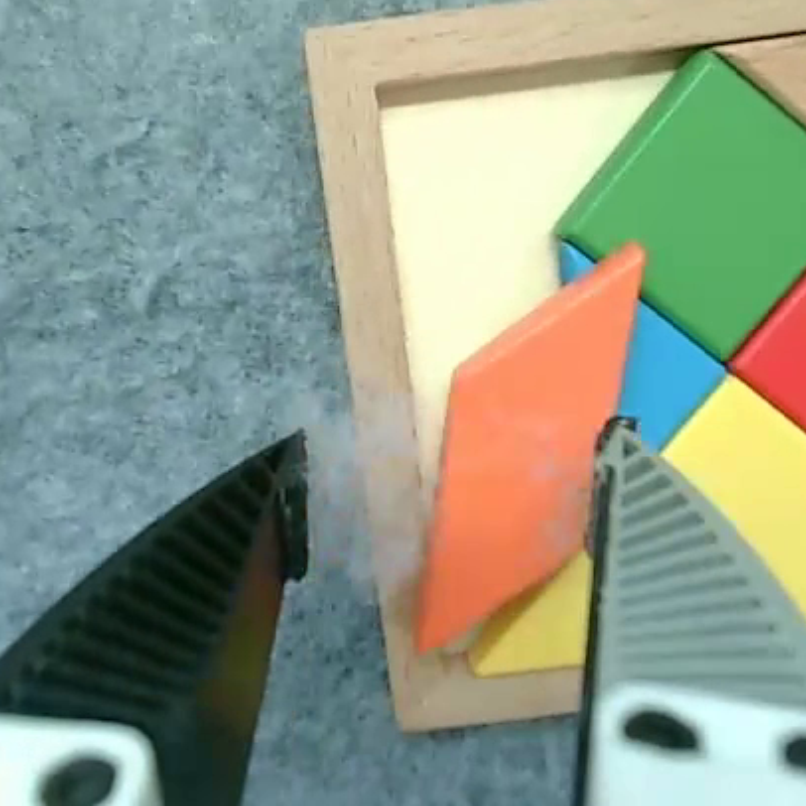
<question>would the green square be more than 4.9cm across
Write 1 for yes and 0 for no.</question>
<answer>0</answer>
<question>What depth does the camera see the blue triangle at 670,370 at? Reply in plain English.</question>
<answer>The depth of the blue triangle at 670,370 is 14.6cm.</answer>
